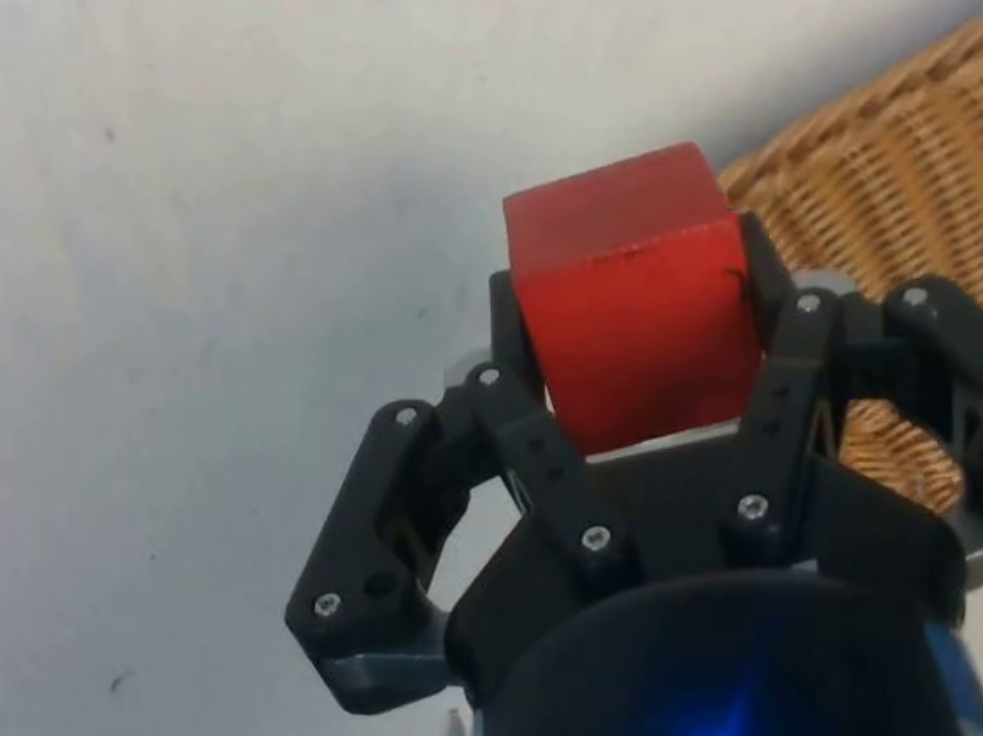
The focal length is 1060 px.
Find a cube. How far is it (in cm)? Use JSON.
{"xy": [629, 279], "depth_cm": 19.7}
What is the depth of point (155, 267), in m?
0.38
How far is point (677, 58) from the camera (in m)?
0.37
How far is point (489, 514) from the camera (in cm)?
45.9
